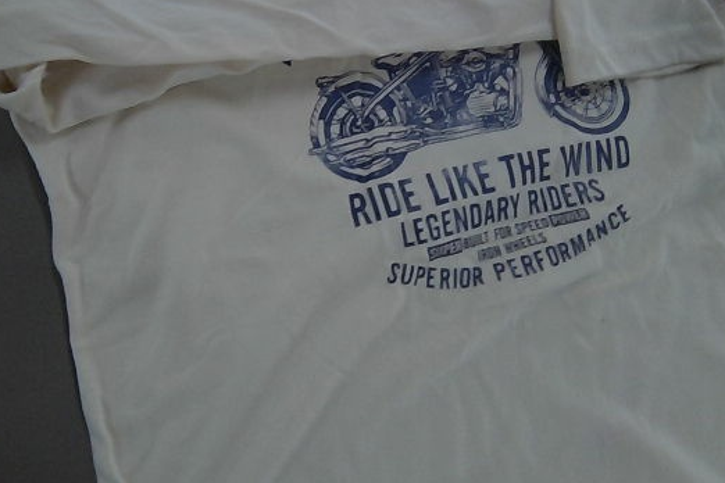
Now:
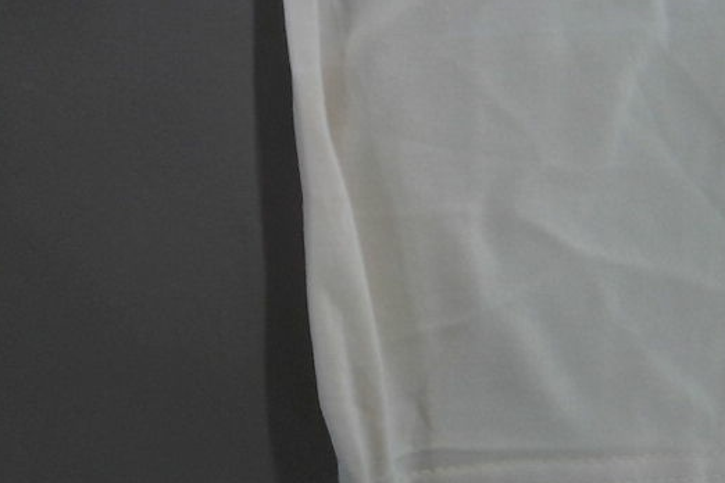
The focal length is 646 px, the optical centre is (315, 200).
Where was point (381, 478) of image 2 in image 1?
out of view
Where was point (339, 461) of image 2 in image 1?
out of view
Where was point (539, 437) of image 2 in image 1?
out of view
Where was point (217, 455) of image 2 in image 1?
out of view
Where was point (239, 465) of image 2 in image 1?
out of view
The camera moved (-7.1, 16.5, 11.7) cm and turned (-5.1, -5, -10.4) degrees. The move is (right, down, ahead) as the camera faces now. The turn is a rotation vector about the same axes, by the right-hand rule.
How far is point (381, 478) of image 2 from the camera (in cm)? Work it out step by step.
In image 1: out of view, so can't triangulate
Depth by eye: about 16.8 cm
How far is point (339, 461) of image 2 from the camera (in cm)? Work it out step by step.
In image 1: out of view, so can't triangulate
Depth by eye: about 16.4 cm
